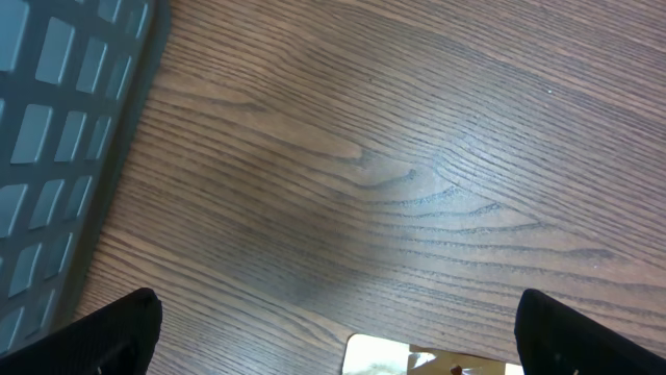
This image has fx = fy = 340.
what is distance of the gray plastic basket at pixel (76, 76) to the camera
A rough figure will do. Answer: About 158 mm.
